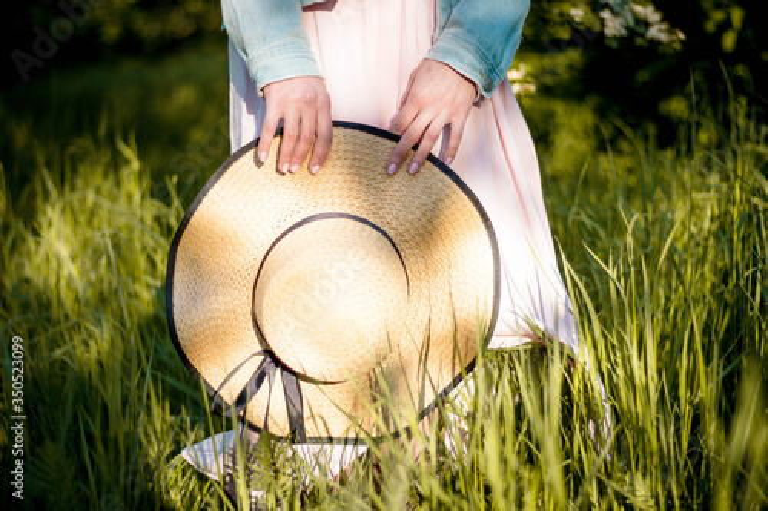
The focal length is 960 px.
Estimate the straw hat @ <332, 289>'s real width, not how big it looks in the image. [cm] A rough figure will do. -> about 42 centimetres
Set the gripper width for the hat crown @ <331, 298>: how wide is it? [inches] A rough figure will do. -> about 7 inches
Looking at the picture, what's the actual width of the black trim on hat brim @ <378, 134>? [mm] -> about 414 millimetres
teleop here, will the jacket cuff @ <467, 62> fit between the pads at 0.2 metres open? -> yes
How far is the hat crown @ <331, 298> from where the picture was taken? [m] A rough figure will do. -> about 1.15 metres
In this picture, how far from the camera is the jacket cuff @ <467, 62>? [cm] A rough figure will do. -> about 119 centimetres
